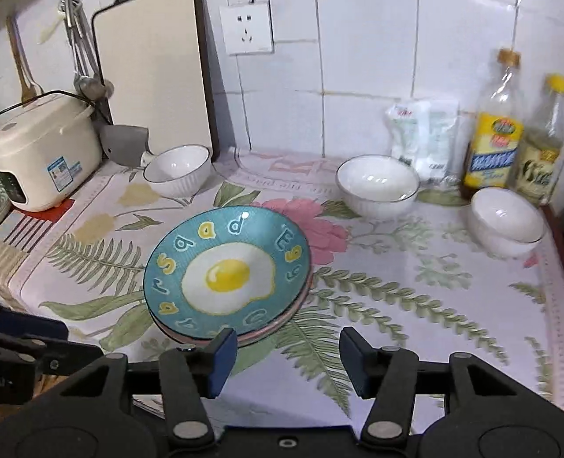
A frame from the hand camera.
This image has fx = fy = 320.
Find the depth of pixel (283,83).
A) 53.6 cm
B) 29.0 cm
A)

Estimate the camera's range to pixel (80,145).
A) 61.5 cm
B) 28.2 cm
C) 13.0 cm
A)

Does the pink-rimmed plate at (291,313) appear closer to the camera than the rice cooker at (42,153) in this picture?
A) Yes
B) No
A)

